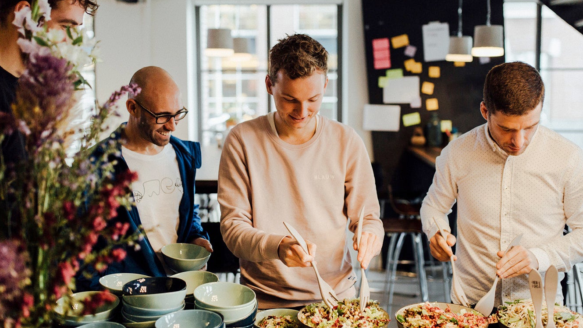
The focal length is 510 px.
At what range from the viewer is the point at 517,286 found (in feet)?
5.74

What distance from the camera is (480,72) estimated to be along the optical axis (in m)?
5.51

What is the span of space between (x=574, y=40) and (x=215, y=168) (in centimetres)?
457

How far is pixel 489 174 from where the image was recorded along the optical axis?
178 cm

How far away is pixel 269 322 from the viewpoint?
1.35m

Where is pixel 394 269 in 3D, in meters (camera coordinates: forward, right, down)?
(4.40, 0.90, 0.92)

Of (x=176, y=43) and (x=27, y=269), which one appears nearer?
(x=27, y=269)

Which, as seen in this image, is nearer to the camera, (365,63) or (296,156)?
(296,156)

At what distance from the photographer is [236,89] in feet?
20.6

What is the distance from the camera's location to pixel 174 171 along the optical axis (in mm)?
1948

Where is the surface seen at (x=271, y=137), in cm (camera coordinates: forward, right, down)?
(171, -7, -9)

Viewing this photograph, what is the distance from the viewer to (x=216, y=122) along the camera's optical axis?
6.32 meters

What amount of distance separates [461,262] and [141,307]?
1.20 meters

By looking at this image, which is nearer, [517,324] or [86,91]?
[86,91]

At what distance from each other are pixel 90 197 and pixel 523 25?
5566 millimetres

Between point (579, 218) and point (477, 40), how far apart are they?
319 cm

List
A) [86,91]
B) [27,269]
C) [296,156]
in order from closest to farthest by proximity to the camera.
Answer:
[27,269]
[86,91]
[296,156]

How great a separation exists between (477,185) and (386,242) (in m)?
4.16

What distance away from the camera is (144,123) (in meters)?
1.85

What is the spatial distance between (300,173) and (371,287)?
3641 millimetres

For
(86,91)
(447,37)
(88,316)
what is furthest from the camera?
(447,37)

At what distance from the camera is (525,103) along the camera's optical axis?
4.97 feet

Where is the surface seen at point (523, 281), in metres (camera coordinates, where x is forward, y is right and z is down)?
(1.75, 0.81, 0.41)
